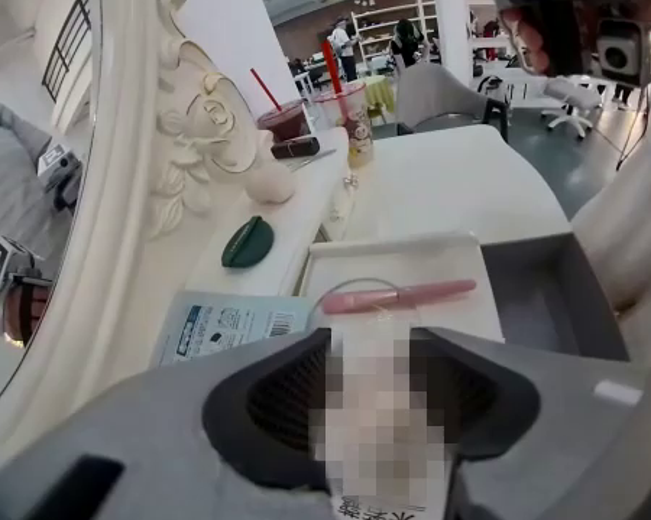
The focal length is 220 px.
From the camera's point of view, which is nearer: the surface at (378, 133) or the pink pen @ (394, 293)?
The pink pen @ (394, 293).
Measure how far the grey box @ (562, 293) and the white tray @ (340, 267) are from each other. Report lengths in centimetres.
Approximately 20.9 centimetres.
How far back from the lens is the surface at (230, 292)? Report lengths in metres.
Approximately 0.184 metres.
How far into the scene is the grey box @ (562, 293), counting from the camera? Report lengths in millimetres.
Approximately 132 millimetres.
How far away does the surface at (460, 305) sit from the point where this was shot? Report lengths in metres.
Approximately 0.124 metres.
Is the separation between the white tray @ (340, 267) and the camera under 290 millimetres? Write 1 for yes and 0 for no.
1
